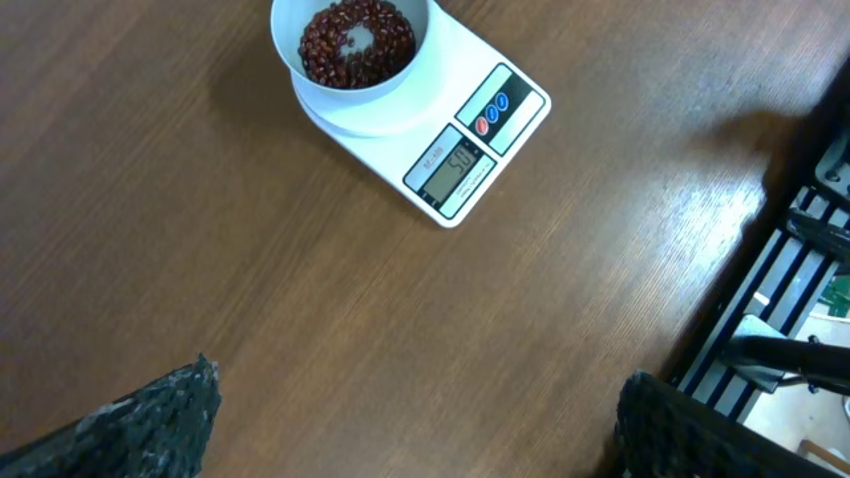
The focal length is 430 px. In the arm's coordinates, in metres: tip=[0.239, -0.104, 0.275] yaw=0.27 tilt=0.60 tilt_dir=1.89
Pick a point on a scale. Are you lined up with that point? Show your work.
Scale: pixel (434, 132)
Where the gripper would land, going straight down: (433, 323)
Error right in the picture: about 0.000 m
Error up in the picture: about 0.165 m
Picture right, in the arm's axes = (cos(yaw), sin(yaw)) = (cos(0.27), sin(0.27)) = (0.964, 0.267)
Picture up, in the arm's axes = (-sin(yaw), cos(yaw)) = (-0.267, 0.964)
Move = error right * picture right + error up * picture up = 0.000 * (0.964, 0.267) + 0.165 * (-0.267, 0.964) = (-0.044, 0.159) m
Target = tip + move = (0.239, -0.104) + (-0.044, 0.159) = (0.195, 0.055) m
Distance to move = sqrt((-0.044)^2 + 0.159^2) = 0.165 m
Lined up (within 0.02 m)? 0.165 >= 0.02, so no
